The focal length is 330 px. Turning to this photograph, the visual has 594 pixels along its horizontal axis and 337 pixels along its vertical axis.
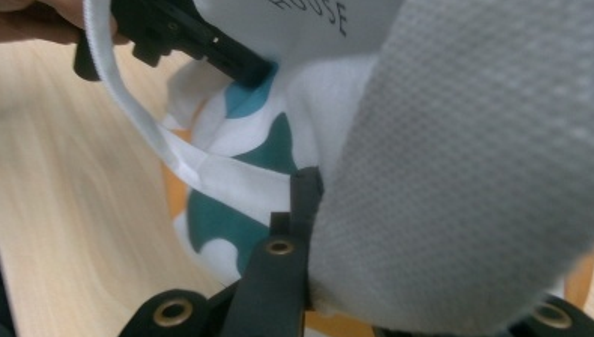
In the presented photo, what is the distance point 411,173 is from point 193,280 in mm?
221

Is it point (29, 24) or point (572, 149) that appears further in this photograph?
point (29, 24)

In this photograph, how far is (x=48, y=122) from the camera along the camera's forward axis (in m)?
0.303

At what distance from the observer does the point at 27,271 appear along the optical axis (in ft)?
0.729

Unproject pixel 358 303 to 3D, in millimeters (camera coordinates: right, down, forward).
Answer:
(13, 29, 71)

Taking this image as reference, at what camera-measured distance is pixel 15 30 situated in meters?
0.200

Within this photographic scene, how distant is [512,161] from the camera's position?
1.63 inches

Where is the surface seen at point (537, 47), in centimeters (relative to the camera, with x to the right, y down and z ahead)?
(2.9, -1.4, 3.9)

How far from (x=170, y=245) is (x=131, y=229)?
0.112 feet

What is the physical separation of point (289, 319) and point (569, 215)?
0.142ft

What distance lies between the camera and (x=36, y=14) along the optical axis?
7.78 inches

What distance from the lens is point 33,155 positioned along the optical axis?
279 millimetres

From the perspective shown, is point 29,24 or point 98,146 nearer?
point 29,24

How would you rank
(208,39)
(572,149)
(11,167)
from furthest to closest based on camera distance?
(11,167) → (208,39) → (572,149)

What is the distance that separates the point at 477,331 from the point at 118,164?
0.301m

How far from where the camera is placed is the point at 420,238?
0.177 feet

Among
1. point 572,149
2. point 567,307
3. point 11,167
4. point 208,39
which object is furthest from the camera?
point 11,167

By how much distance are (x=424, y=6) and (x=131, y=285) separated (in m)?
0.249

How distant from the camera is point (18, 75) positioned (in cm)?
33.3

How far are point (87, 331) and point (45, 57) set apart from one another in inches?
12.09

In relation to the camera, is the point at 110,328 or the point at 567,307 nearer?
the point at 567,307

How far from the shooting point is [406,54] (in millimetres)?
49

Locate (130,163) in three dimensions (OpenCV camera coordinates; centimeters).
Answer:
(-14.9, -0.5, 29.0)
